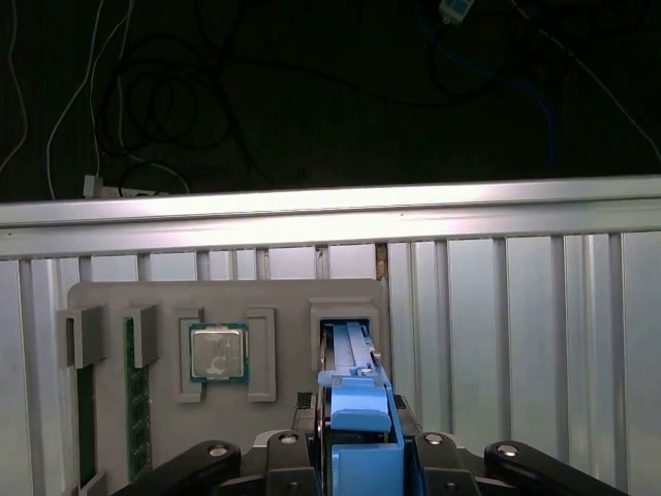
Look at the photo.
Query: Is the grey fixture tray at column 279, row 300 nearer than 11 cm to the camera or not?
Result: nope
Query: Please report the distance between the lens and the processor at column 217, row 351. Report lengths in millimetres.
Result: Approximately 253 mm.
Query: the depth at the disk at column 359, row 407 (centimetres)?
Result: It's about 12 cm away.
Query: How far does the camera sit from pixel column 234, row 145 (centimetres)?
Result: Maybe 109 cm.
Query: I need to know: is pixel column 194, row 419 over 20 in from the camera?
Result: nope
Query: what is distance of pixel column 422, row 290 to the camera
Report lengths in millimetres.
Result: The camera is 275 mm from pixel column 422, row 290.
